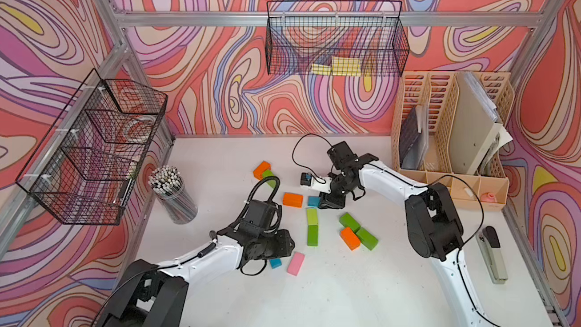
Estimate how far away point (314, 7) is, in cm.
91.8
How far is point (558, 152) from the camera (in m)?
0.879
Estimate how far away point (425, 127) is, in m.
0.979
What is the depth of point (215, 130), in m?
1.249
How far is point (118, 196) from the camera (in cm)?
74.5
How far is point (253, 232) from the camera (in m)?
0.713
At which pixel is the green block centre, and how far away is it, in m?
(312, 232), 0.973 m
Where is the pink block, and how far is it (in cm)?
(296, 260), 92.1 cm
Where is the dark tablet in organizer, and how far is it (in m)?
(413, 148), 1.055 m
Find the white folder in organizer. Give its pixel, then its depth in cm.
(477, 132), 88.3 cm
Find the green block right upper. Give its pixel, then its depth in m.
(346, 220), 0.988 m
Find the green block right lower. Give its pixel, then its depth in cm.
(369, 240), 95.4 cm
